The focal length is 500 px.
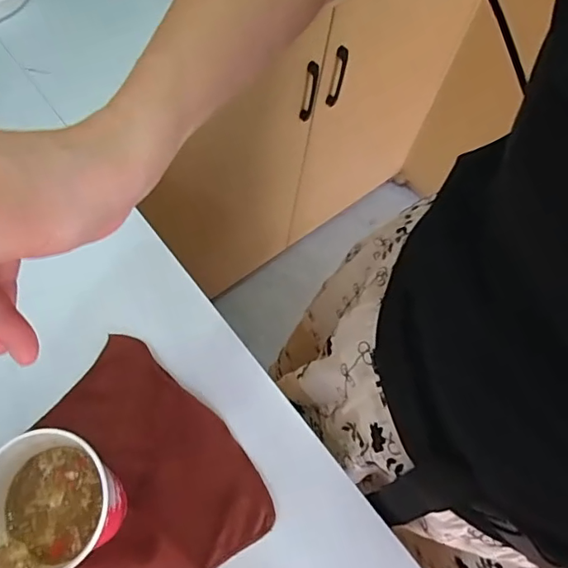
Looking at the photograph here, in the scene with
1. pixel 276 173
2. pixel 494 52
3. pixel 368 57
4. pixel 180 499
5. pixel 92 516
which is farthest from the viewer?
pixel 276 173

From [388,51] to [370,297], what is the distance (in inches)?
25.81

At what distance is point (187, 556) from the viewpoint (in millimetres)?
416

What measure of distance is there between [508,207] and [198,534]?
13.70 inches

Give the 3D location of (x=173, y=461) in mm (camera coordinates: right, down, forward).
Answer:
(-103, 159, 450)

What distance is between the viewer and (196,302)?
512 millimetres

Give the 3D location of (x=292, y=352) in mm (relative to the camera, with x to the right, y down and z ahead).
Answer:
(6, 111, 847)

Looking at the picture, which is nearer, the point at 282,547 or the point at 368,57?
the point at 282,547

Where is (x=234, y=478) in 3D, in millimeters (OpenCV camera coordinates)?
(-48, 172, 452)

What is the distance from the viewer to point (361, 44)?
0.857m

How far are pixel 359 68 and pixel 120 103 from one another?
0.785 meters

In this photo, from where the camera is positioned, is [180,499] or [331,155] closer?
[180,499]

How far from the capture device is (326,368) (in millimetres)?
491

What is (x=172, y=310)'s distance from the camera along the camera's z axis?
1.675 feet

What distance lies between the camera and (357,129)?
1.101 metres

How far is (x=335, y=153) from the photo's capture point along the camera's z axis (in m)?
1.106

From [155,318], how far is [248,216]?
2.020 ft

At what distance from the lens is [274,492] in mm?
492

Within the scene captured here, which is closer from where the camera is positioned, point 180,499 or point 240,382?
point 180,499

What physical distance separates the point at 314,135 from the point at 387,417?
69.8 cm

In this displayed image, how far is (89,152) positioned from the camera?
190 mm

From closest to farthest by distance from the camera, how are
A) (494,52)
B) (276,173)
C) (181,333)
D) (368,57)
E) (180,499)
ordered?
(180,499) → (181,333) → (494,52) → (368,57) → (276,173)

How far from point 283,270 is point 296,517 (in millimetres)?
1034
